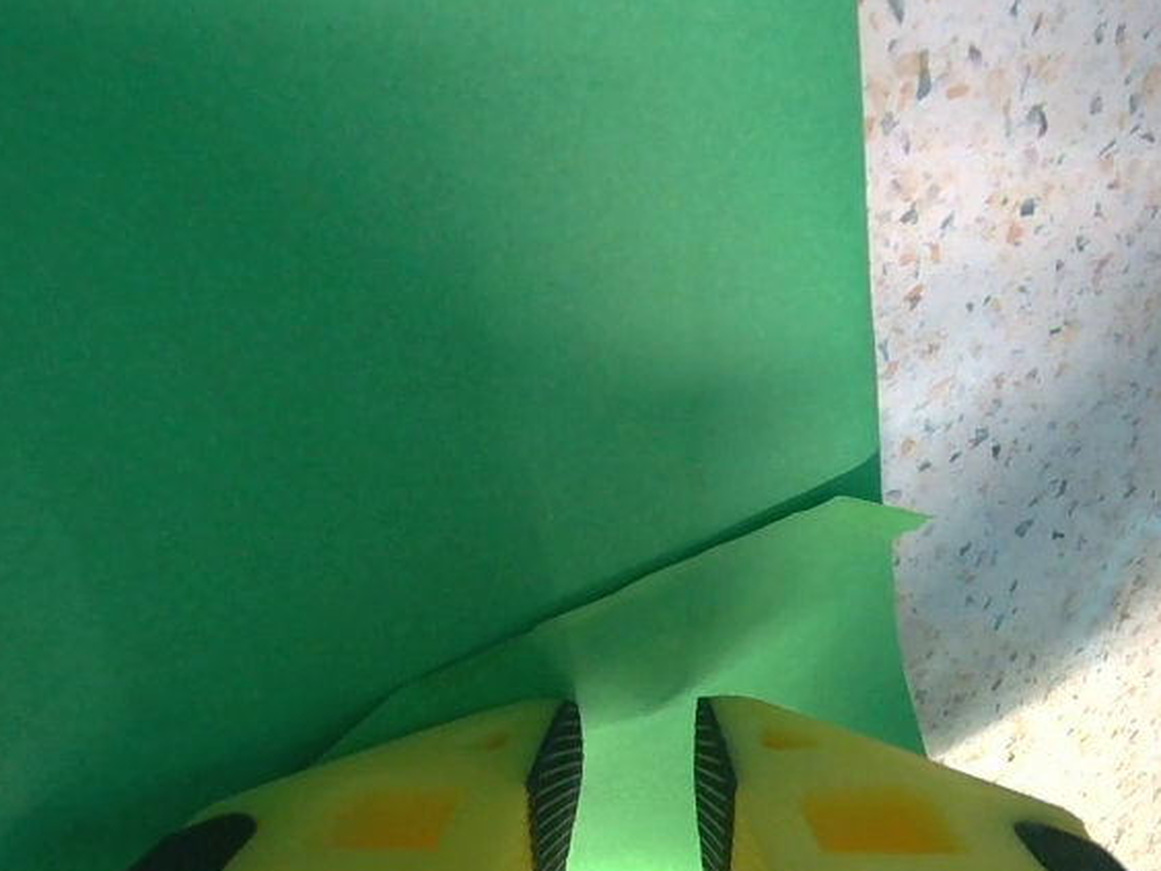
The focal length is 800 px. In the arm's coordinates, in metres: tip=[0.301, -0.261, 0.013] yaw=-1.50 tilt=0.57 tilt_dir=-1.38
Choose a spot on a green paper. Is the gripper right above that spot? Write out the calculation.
Green paper: pixel (777, 616)
Where the gripper would land: (619, 721)
Gap right in the image ≈ 0.024 m
Gap up in the image ≈ 0.007 m
Image right, in the arm's axes = (cos(yaw), sin(yaw)) = (cos(-1.50), sin(-1.50)) = (0.071, -0.997)
Image up, in the arm's axes = (-sin(yaw), cos(yaw)) = (0.997, 0.071)
Move = gap right * image right + gap up * image up = 0.024 * (0.071, -0.997) + 0.007 * (0.997, 0.071) = (0.009, -0.023) m
New position = tip + move = (0.301, -0.261) + (0.009, -0.023) = (0.310, -0.284) m
Distance to move = sqrt(0.009^2 + (-0.023)^2) = 0.025 m
Lined up (within 0.02 m)? 0.025 >= 0.02, so no
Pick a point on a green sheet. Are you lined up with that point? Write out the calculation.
Green sheet: pixel (416, 285)
Where the gripper would land: (619, 721)
Gap right in the image ≈ -0.018 m
Gap up in the image ≈ 0.054 m
Image right, in the arm's axes = (cos(yaw), sin(yaw)) = (cos(-1.50), sin(-1.50)) = (0.071, -0.997)
Image up, in the arm's axes = (-sin(yaw), cos(yaw)) = (0.997, 0.071)
Move = gap right * image right + gap up * image up = -0.018 * (0.071, -0.997) + 0.054 * (0.997, 0.071) = (0.053, 0.022) m
New position = tip + move = (0.301, -0.261) + (0.053, 0.022) = (0.354, -0.239) m
Distance to move = sqrt(0.053^2 + 0.022^2) = 0.057 m
Lined up (within 0.02 m)? 0.057 >= 0.02, so no
